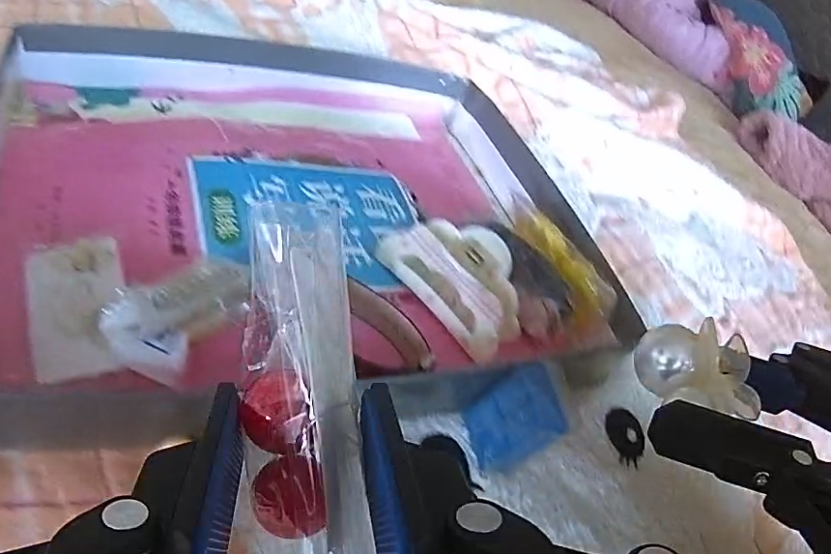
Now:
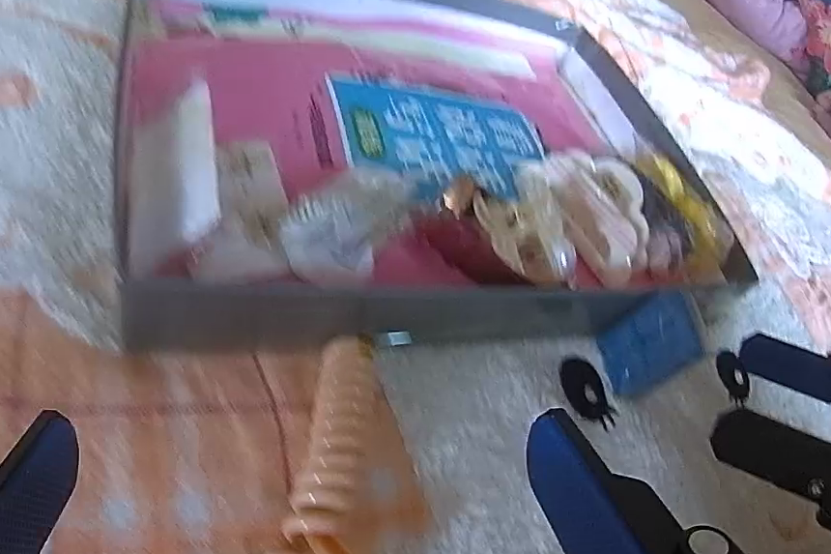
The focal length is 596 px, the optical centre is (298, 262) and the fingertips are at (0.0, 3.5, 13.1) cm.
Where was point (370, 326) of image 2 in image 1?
[200, 421]
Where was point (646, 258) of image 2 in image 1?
[519, 325]
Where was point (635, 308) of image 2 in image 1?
[496, 384]
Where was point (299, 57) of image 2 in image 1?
[164, 138]
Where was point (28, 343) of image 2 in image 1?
out of view
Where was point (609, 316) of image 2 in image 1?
[475, 390]
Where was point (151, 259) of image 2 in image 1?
out of view
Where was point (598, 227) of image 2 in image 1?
[461, 299]
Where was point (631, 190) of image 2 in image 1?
[497, 258]
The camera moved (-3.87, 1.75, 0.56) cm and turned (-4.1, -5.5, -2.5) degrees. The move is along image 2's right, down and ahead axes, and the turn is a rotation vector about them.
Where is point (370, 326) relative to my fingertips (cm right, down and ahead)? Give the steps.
In image 1: (200, 421)
Lens distortion: small
Corrected for the turn = (200, 421) rotated by (4.1, 5.5, 2.5) degrees = (253, 371)
Shift in x = 253 - 370 = -117 px
Pixels from centre = 253 - 298 = -45 px
Depth = (focal length * move right - pixels from centre * move ahead) / shift = (596 * (-3.87) - (-45) * 0.56) / (-117) = (-2306.52 - (-25.2)) / (-117) = -2281.32 / (-117) = 19.5 cm
Right of the camera = (x - centre x) * depth / focal length = (370 - 298) * 19.5 / 596 = 2.4 cm
Down from the camera = (y - centre y) * depth / focal length = (326 - 262) * 19.5 / 596 = 2.1 cm
Offset = (right, down, depth) - fingertips = (2.4, 2.1, 19.5) - (0.0, 3.5, 13.1) = (2.4, -1.4, 6.4) cm
Would the fingertips close on that exact spot? no
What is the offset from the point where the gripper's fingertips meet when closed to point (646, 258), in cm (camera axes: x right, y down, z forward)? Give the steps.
In image 1: (519, 325)
Lens distortion: too large to triangulate
Depth ~ 25.9 cm
Right of the camera ~ 17.2 cm
Down from the camera ~ -0.2 cm
Offset = (right, down, depth) - fingertips = (17.2, -0.2, 25.9) - (0.0, 3.5, 13.1) = (17.2, -3.7, 12.8) cm
Would the fingertips close on that exact spot? no
